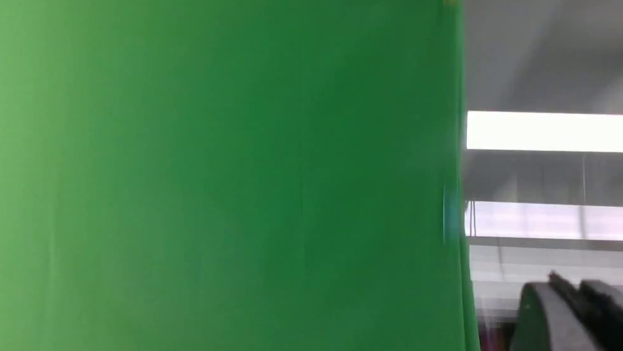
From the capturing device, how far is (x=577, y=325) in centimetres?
8.9

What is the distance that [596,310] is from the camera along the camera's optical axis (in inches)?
3.89

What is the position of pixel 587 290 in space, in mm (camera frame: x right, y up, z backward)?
(52, -21, -104)

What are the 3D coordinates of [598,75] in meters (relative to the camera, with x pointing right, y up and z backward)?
(0.346, 0.120, -0.667)

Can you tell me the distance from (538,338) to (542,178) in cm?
65.0

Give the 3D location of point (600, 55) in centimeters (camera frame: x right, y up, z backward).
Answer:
(34.4, 14.3, -65.7)

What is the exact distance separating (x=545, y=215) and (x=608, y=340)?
0.63m

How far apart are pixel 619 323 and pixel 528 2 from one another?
609 mm

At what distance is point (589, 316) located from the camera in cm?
10.0

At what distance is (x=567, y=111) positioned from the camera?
0.69 metres

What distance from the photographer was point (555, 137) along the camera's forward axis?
681 mm

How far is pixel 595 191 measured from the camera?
69.9 cm

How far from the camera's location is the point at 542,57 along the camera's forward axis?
0.66 meters

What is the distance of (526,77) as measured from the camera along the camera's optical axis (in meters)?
0.67

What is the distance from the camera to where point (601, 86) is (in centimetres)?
67.1
